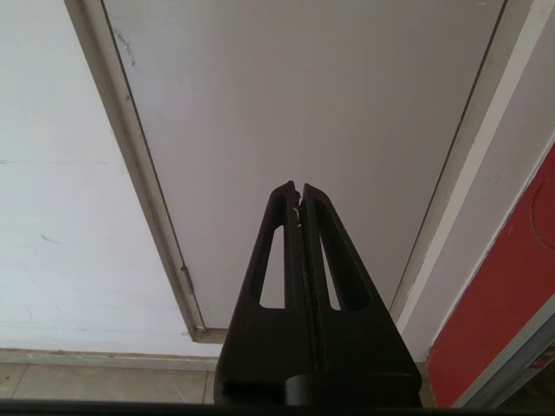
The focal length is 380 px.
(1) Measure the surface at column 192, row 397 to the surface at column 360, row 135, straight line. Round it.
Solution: approx. 95 centimetres
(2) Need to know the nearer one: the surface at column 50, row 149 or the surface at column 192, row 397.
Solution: the surface at column 50, row 149
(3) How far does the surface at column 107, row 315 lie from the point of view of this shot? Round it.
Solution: approx. 99 centimetres
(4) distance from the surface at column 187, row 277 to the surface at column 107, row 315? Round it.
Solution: approx. 29 centimetres
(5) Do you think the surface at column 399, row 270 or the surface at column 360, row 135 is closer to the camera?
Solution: the surface at column 360, row 135
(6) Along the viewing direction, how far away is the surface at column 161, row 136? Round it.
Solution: approx. 61 centimetres
